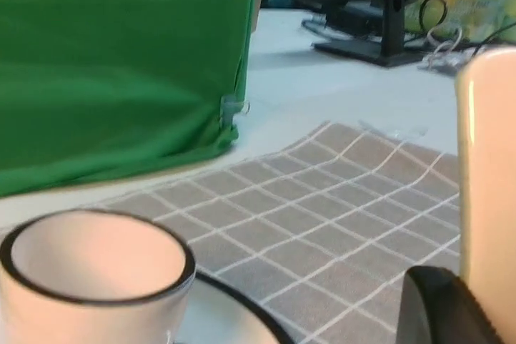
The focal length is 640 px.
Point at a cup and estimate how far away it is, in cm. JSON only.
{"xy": [95, 269], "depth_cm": 27.5}
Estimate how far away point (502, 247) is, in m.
0.104
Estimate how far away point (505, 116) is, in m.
0.103
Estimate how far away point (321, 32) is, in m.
1.501
